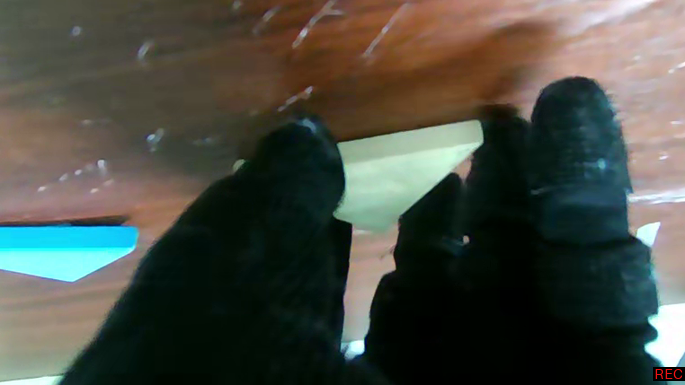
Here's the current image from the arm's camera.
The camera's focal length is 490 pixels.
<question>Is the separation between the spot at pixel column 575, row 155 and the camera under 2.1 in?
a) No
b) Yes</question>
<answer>a</answer>
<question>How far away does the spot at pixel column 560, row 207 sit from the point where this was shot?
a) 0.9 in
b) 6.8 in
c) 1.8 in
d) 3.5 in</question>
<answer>d</answer>
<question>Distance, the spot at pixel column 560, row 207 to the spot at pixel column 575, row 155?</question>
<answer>0.4 in</answer>
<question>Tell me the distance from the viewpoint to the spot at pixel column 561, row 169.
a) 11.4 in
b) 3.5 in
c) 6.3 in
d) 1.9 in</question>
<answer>b</answer>
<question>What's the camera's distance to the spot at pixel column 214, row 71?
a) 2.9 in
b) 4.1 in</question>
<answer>b</answer>
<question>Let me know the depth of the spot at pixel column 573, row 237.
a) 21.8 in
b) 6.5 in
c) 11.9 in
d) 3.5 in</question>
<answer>d</answer>
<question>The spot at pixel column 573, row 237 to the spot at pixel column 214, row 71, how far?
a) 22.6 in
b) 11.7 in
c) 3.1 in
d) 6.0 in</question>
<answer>c</answer>
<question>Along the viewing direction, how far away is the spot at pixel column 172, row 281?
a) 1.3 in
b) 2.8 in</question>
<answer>b</answer>
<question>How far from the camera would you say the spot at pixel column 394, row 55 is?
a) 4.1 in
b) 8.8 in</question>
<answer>a</answer>
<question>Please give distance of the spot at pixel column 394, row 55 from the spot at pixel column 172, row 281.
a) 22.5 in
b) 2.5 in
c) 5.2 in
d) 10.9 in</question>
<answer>b</answer>
